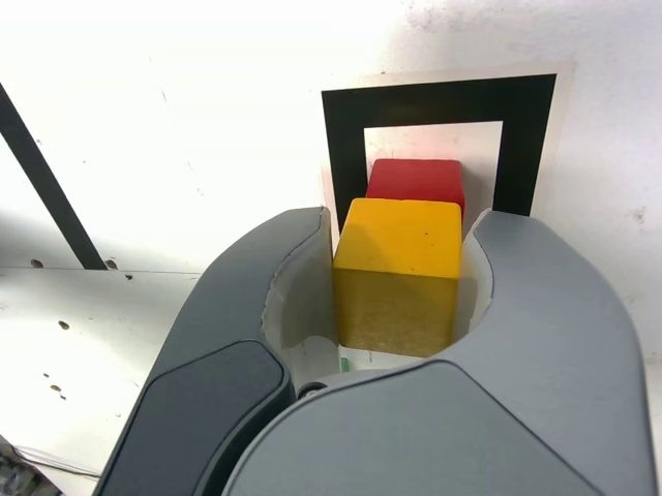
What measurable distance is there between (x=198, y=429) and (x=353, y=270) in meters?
0.063

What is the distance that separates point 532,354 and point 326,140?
15.3 cm

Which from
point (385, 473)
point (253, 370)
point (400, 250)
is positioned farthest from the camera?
point (400, 250)

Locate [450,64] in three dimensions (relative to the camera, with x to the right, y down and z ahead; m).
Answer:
(0.051, -0.076, 0.166)

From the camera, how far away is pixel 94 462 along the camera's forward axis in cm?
50.2

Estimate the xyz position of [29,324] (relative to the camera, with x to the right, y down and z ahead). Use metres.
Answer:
(-0.256, 0.066, 0.343)

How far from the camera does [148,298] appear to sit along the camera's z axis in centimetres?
29.1

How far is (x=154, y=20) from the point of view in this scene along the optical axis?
0.579ft

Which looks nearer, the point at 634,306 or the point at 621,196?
the point at 621,196

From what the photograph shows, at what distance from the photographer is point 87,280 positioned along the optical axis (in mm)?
292

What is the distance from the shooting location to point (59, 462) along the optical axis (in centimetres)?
52.5

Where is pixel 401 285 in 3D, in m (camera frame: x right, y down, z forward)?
(0.021, 0.010, 0.113)

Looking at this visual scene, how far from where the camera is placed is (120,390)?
0.380 m

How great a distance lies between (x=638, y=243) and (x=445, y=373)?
193mm

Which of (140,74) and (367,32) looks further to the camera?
(140,74)

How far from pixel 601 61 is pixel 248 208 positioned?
0.174 m

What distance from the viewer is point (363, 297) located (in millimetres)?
118

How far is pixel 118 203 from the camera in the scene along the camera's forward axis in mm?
243

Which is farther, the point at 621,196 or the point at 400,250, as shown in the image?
the point at 621,196

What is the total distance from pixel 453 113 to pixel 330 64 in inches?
2.28

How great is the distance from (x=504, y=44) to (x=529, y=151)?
0.048 m

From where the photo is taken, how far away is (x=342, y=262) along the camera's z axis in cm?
11.7

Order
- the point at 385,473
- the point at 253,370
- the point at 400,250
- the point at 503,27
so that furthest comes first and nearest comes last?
the point at 503,27 > the point at 400,250 > the point at 253,370 > the point at 385,473
